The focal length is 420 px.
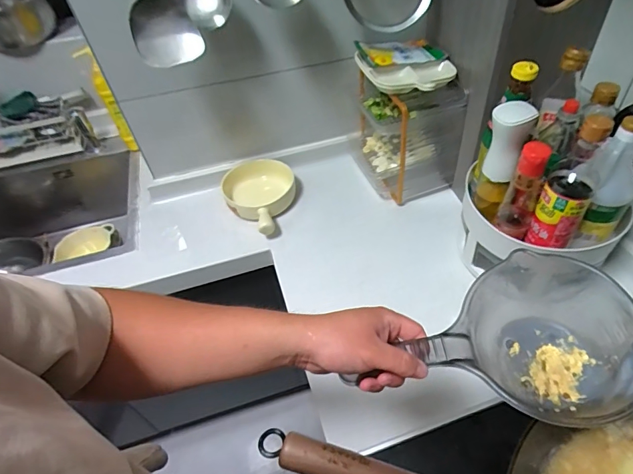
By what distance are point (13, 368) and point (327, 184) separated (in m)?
0.717

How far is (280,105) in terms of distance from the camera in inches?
35.12

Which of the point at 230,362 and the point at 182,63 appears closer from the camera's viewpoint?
the point at 230,362

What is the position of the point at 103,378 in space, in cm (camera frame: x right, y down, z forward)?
(-17.3, 11.6, 36.0)

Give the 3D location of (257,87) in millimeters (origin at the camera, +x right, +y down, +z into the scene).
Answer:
(-112, -287, 816)

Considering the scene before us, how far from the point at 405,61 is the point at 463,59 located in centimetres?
10.1

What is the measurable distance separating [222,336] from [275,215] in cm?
50.2

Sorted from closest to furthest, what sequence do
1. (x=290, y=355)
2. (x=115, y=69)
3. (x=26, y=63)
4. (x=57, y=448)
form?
(x=57, y=448) → (x=290, y=355) → (x=115, y=69) → (x=26, y=63)

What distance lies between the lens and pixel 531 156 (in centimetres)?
50.5

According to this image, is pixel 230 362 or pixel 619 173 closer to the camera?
pixel 230 362

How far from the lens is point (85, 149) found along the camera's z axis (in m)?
1.032

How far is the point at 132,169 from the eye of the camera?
95.6 cm

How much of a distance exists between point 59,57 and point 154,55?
0.495 metres

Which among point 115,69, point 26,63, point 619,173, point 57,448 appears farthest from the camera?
point 26,63

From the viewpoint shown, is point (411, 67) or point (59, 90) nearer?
point (411, 67)

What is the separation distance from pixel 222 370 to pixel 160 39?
0.450 meters

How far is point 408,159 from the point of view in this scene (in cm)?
78.3

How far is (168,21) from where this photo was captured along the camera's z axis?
607mm

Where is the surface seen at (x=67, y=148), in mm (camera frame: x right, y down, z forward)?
(-575, -206, 1028)

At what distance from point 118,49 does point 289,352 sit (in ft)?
1.724

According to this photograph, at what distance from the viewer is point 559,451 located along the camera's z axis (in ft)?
1.361

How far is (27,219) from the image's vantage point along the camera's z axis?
1111 mm

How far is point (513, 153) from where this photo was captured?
55.1 cm
